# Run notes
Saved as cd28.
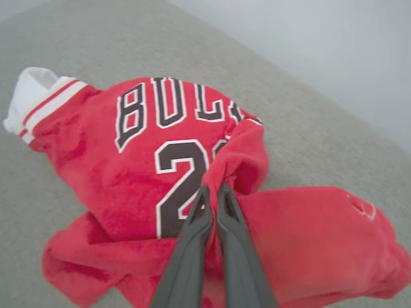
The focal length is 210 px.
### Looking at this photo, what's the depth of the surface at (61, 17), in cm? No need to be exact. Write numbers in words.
thirty-nine centimetres

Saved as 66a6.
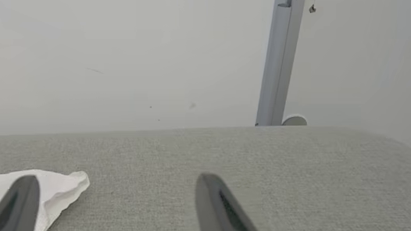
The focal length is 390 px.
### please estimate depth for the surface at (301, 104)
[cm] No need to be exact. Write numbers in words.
seventy-four centimetres

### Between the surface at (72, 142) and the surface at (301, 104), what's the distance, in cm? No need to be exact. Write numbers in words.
forty-six centimetres

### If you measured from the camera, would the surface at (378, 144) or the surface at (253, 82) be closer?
the surface at (378, 144)

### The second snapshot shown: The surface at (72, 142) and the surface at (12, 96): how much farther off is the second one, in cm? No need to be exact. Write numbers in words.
thirteen centimetres

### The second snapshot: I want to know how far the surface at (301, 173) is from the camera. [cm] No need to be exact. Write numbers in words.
thirty-nine centimetres

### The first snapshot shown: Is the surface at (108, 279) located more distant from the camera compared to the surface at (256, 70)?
no

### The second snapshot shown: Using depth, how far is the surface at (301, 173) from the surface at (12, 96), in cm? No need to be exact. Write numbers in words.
forty-one centimetres

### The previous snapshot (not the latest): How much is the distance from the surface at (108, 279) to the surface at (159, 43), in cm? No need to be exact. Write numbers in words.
thirty-five centimetres

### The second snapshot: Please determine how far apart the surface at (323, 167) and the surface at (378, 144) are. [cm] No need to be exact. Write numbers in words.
ten centimetres

